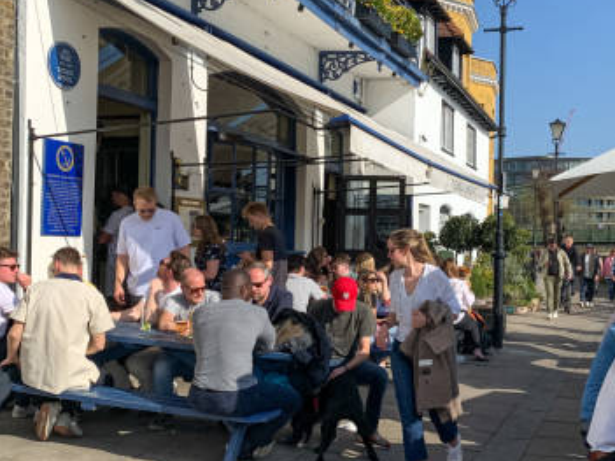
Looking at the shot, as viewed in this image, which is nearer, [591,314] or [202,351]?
[202,351]

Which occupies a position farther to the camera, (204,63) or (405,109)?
(405,109)

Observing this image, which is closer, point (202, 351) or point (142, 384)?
point (202, 351)

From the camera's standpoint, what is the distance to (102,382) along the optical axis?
6.71m

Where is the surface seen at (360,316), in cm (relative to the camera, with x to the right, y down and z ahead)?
(41, 66, 605)

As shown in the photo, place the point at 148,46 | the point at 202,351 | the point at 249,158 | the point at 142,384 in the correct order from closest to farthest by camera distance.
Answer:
the point at 202,351, the point at 142,384, the point at 148,46, the point at 249,158

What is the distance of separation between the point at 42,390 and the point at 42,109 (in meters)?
2.90

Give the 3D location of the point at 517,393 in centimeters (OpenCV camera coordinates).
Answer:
(223, 173, 812)

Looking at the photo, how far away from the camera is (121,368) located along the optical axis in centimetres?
678

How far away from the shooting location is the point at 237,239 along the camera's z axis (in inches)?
456

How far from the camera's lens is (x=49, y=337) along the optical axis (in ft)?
19.2

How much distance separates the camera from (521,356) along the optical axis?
10.8 meters

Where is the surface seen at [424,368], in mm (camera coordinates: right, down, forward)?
(751, 886, 4951)

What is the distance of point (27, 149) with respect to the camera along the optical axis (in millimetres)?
7376

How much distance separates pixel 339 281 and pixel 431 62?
14.6 m

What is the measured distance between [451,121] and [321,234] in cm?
972

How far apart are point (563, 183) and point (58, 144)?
187 inches

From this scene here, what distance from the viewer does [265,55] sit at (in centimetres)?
1110

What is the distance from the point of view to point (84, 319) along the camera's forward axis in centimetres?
597

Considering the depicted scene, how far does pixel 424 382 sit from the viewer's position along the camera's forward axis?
4945 mm

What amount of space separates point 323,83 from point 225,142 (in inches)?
127

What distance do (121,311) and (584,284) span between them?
59.2 ft

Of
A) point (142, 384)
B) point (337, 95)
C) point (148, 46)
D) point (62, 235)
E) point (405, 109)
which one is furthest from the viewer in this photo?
point (405, 109)
